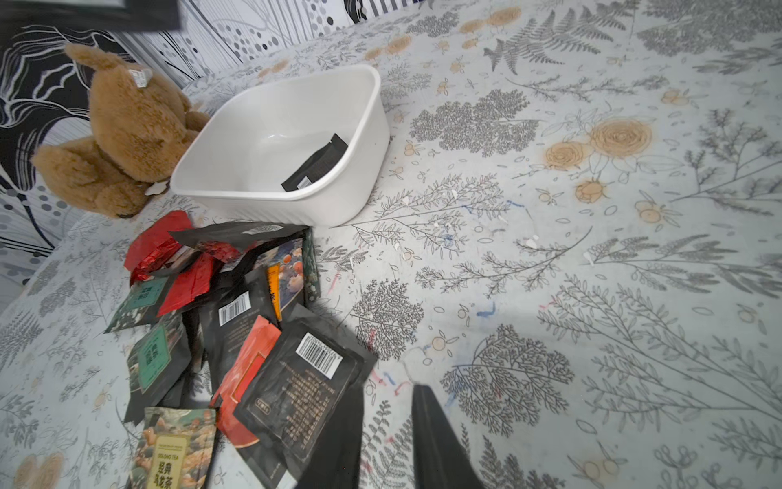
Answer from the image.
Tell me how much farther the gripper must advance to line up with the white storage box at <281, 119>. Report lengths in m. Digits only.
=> 0.340
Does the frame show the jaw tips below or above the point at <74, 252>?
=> below
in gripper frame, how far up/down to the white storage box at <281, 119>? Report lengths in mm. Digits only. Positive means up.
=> 63
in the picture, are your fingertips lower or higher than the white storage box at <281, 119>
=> lower
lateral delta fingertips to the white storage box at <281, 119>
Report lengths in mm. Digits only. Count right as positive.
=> -148
